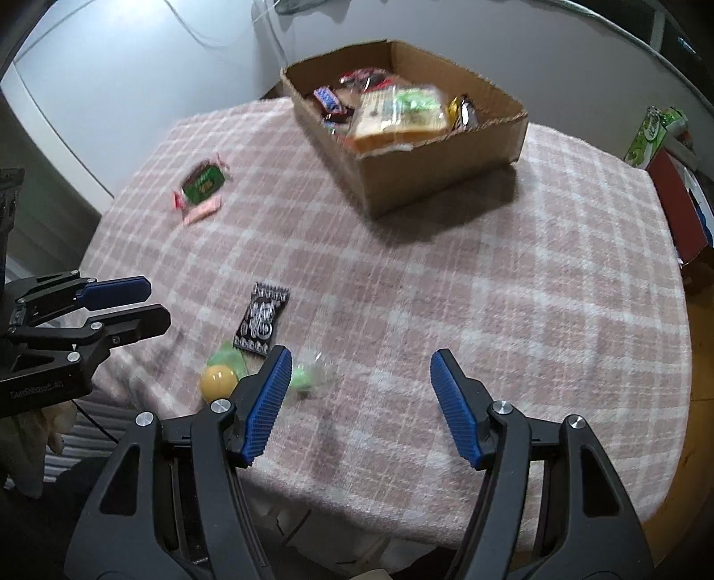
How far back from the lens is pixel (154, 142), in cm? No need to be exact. 38
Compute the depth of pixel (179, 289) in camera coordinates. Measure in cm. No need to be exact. 21
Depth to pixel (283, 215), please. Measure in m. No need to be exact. 0.23
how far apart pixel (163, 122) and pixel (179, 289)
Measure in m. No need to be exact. 0.44
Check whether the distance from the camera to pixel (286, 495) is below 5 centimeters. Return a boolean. false
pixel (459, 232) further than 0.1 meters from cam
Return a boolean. true
